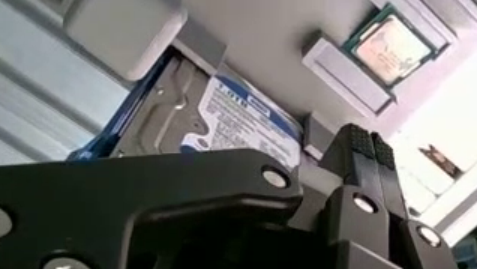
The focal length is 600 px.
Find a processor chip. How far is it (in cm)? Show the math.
Pixel: (390, 48)
Endpoints: (367, 25), (413, 71)
Span in the image = √((413 − 367)² + (71 − 25)²) = 65 px
Real span ≈ 3.5 cm
Depth = focal length × real span ÷ span in the image = 600 × 3.5 ÷ 65 = 32.3 cm
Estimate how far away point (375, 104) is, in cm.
33.9
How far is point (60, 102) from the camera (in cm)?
35.1
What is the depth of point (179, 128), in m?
0.244
